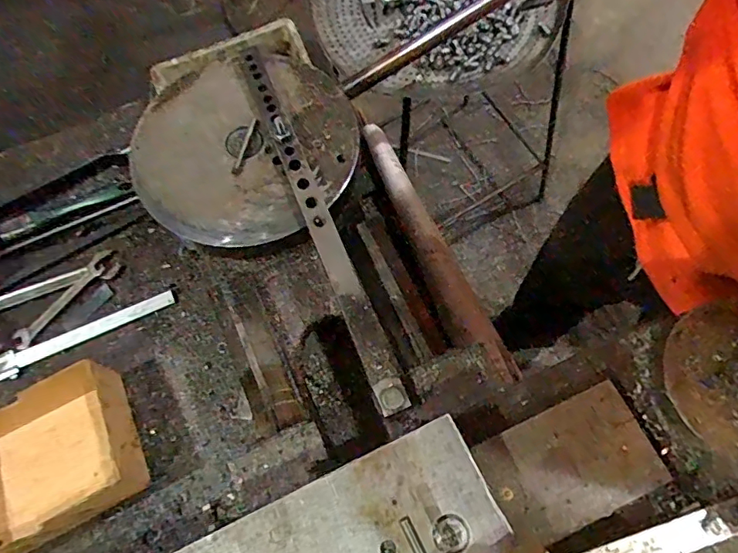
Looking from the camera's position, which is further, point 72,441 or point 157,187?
point 72,441

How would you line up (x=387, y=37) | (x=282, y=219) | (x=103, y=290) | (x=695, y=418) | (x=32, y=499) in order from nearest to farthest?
(x=695, y=418)
(x=282, y=219)
(x=32, y=499)
(x=103, y=290)
(x=387, y=37)

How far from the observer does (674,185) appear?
0.39 m

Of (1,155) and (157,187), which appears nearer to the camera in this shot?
(157,187)

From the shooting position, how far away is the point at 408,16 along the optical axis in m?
0.78

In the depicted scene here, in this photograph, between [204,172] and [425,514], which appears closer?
[425,514]

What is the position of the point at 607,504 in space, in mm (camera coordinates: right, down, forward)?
(143, 137, 310)

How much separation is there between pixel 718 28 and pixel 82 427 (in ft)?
1.94

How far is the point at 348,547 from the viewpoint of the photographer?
0.901 feet

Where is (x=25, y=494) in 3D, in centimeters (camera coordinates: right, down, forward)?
(-31.3, 19.9, 47.2)

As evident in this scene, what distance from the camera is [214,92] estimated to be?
445mm

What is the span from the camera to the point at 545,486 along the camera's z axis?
316mm

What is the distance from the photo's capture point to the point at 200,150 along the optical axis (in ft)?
1.41

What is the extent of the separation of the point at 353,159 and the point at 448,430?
232 millimetres

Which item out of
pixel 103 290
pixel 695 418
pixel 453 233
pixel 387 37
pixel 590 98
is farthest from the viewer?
pixel 590 98

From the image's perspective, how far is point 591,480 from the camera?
1.039 ft

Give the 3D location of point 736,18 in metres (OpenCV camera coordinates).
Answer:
(0.203, -0.142, 0.285)

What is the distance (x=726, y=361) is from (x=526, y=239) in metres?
1.02

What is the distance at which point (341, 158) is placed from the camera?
422 millimetres

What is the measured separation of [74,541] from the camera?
461 mm

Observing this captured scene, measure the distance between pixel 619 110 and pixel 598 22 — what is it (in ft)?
4.03

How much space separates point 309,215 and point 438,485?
0.691 ft

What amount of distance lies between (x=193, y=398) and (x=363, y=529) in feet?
0.93
